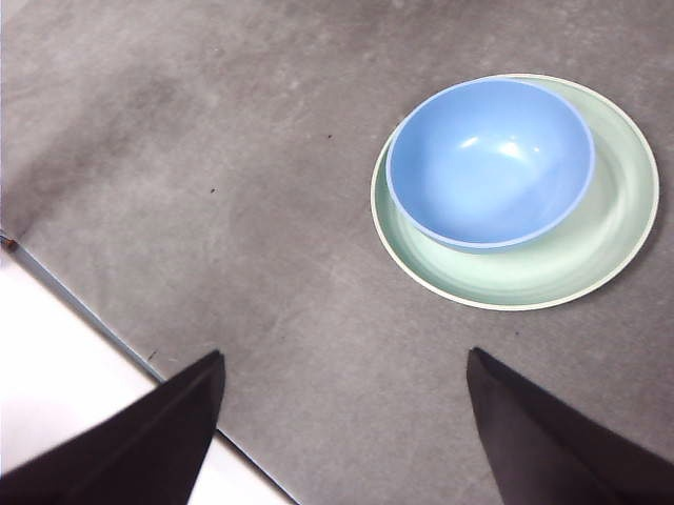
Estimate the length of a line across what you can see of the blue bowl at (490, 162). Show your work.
Physical span ≈ 13.7 cm
Opposite edges: (391, 196), (588, 130)
Apparent span = sqrt((588 - 391)^2 + (196 - 130)^2) = 208 px
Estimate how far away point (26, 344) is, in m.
0.43
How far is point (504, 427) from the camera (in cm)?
9.9
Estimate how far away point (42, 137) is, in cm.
54.0
